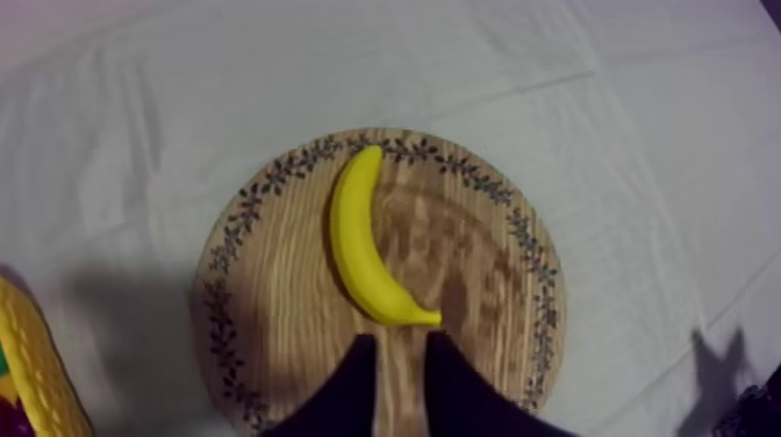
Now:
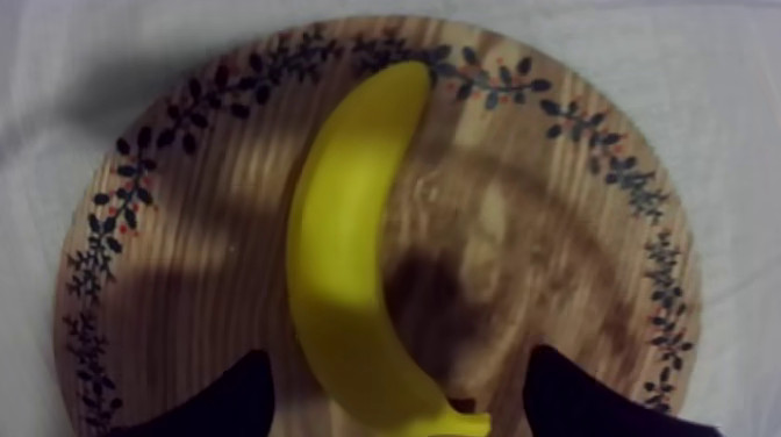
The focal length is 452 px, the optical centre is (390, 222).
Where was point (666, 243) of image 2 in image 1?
[518, 214]
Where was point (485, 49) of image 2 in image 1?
[404, 138]
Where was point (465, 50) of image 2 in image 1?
[396, 140]
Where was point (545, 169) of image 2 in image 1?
[442, 188]
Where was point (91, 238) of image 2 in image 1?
[225, 239]
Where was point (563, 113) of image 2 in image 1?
[446, 161]
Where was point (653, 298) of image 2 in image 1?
[519, 245]
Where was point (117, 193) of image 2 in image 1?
[241, 215]
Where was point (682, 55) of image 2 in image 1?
[515, 123]
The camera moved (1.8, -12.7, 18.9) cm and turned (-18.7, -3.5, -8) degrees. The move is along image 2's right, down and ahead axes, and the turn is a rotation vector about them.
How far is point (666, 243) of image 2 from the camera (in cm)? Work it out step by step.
In image 1: (518, 214)
Lens distortion: too large to triangulate
Depth: about 18.9 cm
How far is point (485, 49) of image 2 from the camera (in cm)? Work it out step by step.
In image 1: (404, 138)
Lens distortion: too large to triangulate
Depth: about 17.0 cm
